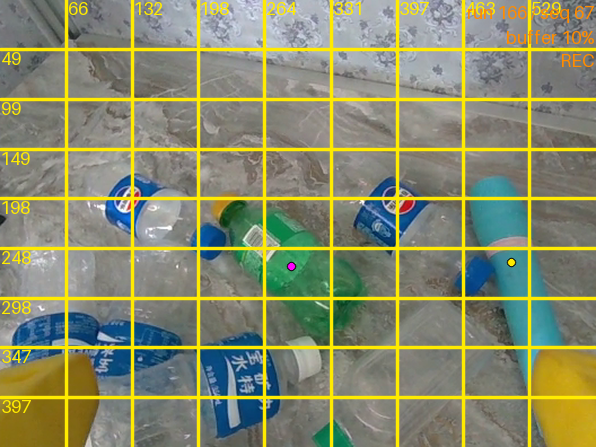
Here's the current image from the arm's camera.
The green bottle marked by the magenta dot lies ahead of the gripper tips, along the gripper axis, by 22 cm.
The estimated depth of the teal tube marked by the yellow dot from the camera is 34 cm.
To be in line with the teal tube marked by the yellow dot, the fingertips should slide 16 cm right.
